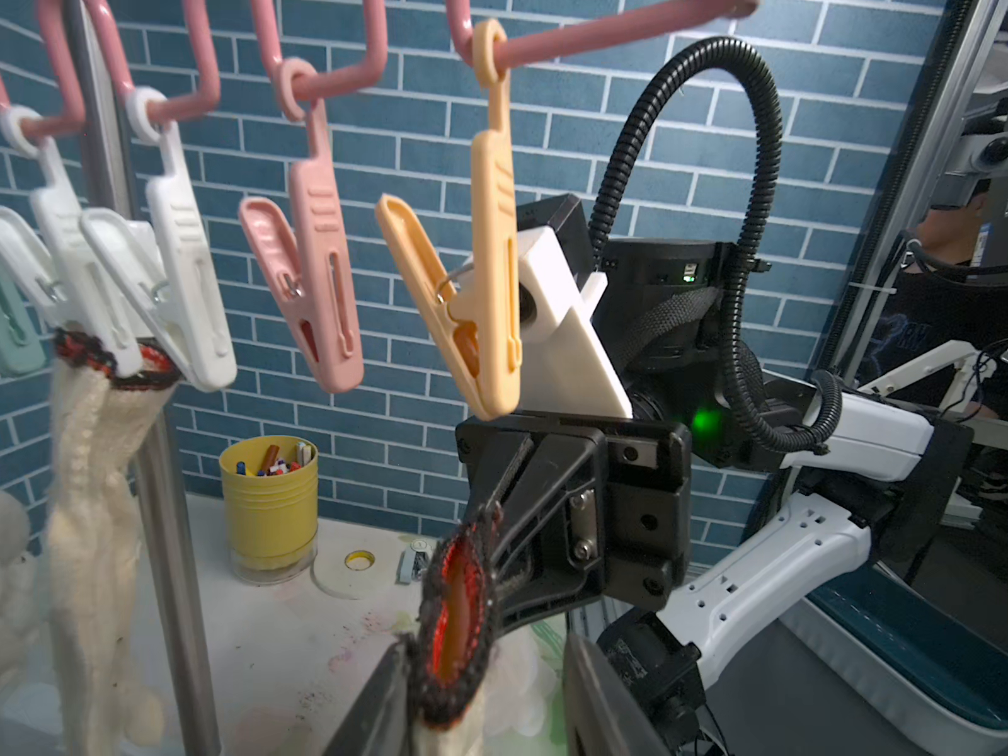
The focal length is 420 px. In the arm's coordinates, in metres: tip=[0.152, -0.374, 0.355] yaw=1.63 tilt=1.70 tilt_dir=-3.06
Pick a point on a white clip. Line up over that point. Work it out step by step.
White clip: at (68, 287)
Where the gripper would land: (489, 645)
Error right in the image ≈ -0.157 m
Error up in the image ≈ 0.081 m
Image right, in the arm's axes = (cos(yaw), sin(yaw)) = (cos(1.63), sin(1.63)) = (-0.059, 0.998)
Image up, in the arm's axes = (-sin(yaw), cos(yaw)) = (-0.998, -0.059)
Move = error right * image right + error up * image up = -0.157 * (-0.059, 0.998) + 0.081 * (-0.998, -0.059) = (-0.072, -0.161) m
Target = tip + move = (0.152, -0.374) + (-0.072, -0.161) = (0.080, -0.535) m
Distance to move = sqrt((-0.072)^2 + (-0.161)^2) = 0.176 m
Lined up already (within 0.02 m)? 0.176 >= 0.02, so no
